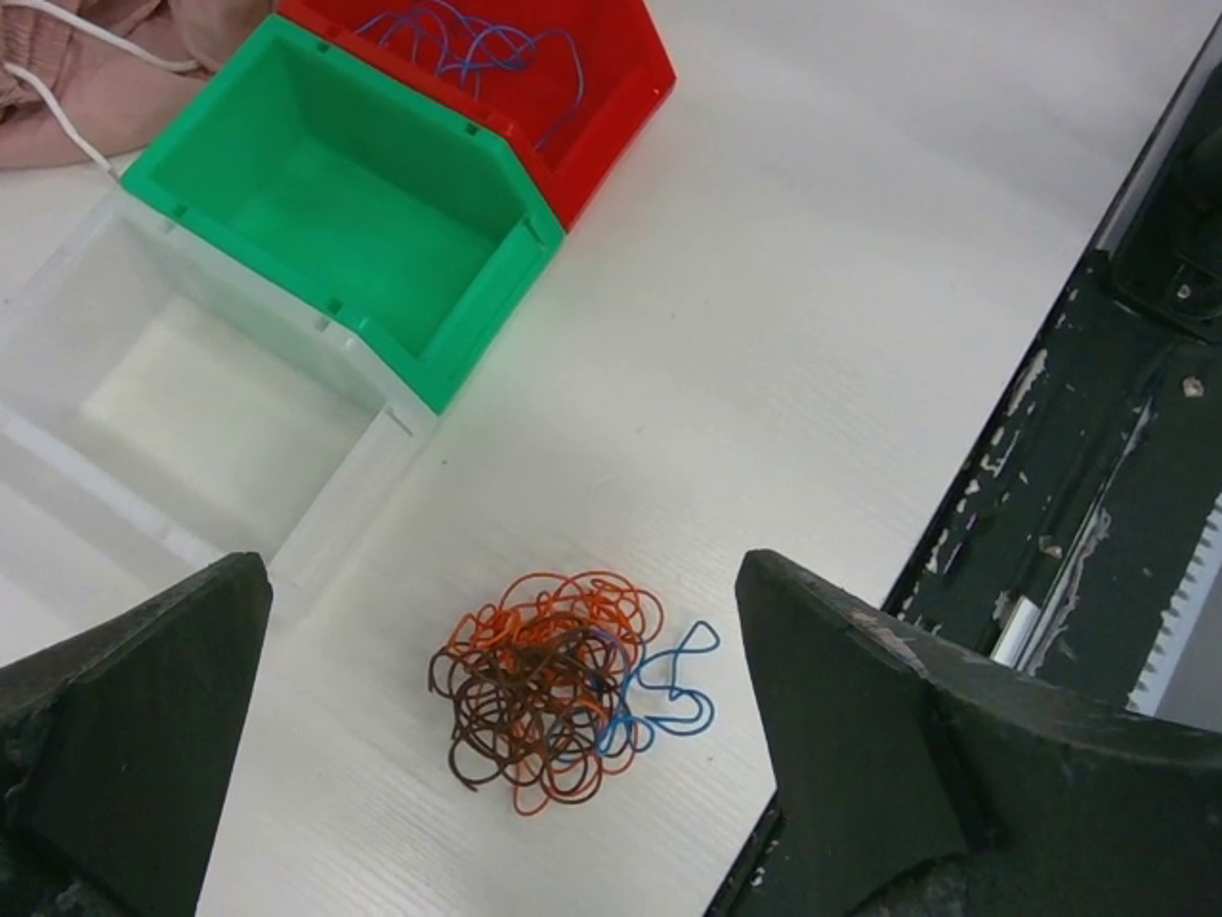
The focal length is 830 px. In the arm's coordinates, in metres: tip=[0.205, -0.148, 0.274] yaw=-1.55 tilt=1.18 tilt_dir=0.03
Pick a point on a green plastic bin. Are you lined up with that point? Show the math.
Green plastic bin: pixel (344, 186)
Where the gripper would land, going straight down: (514, 654)
Offset right in the image ≈ -0.096 m
Offset up in the image ≈ 0.262 m
Image right, in the arm's axes = (cos(yaw), sin(yaw)) = (cos(-1.55), sin(-1.55)) = (0.021, -1.000)
Image up, in the arm's axes = (-sin(yaw), cos(yaw)) = (1.000, 0.021)
Move = offset right × image right + offset up × image up = -0.096 × (0.021, -1.000) + 0.262 × (1.000, 0.021) = (0.260, 0.102) m
Goal = tip + move = (0.205, -0.148) + (0.260, 0.102) = (0.465, -0.046) m
Distance to move = √(0.260² + 0.102²) = 0.279 m
Lined up (within 0.02 m)? 0.279 ≥ 0.02, so no
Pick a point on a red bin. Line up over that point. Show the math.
Red bin: pixel (568, 119)
Where the gripper would land, going straight down: (514, 654)
Offset right in the image ≈ 0.032 m
Offset up in the image ≈ 0.291 m
Image right, in the arm's axes = (cos(yaw), sin(yaw)) = (cos(-1.55), sin(-1.55)) = (0.021, -1.000)
Image up, in the arm's axes = (-sin(yaw), cos(yaw)) = (1.000, 0.021)
Move = offset right × image right + offset up × image up = 0.032 × (0.021, -1.000) + 0.291 × (1.000, 0.021) = (0.292, -0.026) m
Goal = tip + move = (0.205, -0.148) + (0.292, -0.026) = (0.497, -0.174) m
Distance to move = √(0.292² + (-0.026)²) = 0.293 m
Lined up already (within 0.02 m)? 0.293 ≥ 0.02, so no
